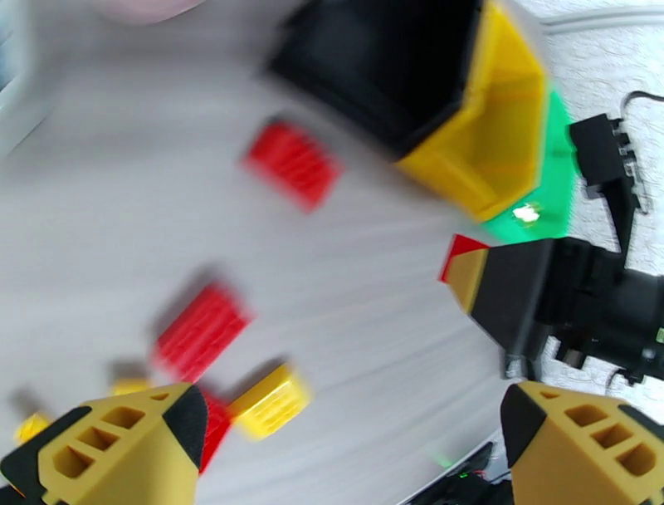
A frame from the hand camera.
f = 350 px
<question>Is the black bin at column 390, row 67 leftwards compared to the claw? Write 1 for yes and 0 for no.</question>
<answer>0</answer>
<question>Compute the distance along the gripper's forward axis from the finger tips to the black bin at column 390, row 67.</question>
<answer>around 244 millimetres</answer>
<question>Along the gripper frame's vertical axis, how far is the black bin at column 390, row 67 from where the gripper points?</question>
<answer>up 95 millimetres</answer>
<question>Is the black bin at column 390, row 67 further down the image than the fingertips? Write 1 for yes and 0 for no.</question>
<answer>0</answer>
